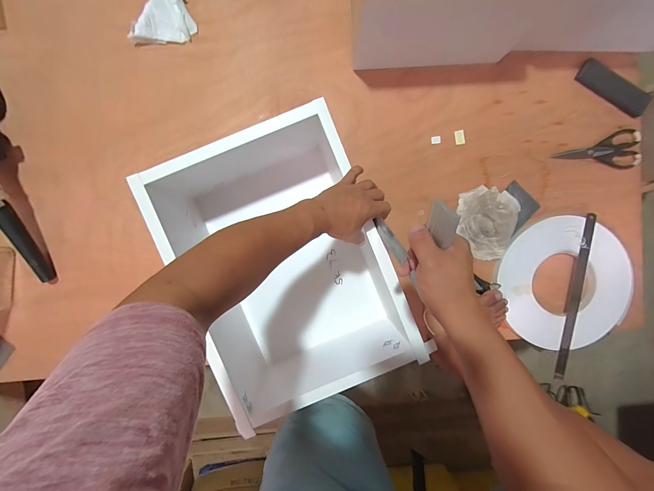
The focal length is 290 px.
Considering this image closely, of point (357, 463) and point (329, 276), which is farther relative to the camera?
point (329, 276)

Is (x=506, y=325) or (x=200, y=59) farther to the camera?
(x=506, y=325)

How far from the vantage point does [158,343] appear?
0.698ft

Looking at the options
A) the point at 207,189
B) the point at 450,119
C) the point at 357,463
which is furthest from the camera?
the point at 450,119

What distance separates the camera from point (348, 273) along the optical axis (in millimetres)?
721

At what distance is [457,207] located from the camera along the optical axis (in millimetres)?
731

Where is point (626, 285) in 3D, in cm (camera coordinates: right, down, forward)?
(76.0, 10.0, 73.3)

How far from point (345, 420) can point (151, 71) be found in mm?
905

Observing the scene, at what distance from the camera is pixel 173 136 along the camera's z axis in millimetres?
693

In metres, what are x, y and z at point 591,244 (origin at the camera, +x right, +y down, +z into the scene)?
(0.669, -0.002, 0.731)

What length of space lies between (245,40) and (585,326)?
108.3 cm

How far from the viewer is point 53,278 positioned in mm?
733

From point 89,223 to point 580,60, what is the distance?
1290 millimetres

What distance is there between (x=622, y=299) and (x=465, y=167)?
1.696ft

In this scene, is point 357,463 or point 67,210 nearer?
point 357,463

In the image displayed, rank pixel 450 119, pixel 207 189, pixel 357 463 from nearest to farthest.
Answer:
pixel 357 463 → pixel 207 189 → pixel 450 119

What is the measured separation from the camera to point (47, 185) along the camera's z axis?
2.270 feet

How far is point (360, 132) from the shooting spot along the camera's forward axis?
2.385 ft

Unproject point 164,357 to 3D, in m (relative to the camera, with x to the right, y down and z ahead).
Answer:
(-0.118, 0.081, 0.210)

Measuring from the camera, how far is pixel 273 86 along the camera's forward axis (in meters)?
0.700

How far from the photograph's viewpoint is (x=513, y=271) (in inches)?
28.34

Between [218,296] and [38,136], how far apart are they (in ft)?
2.583

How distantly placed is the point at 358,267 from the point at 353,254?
0.118ft
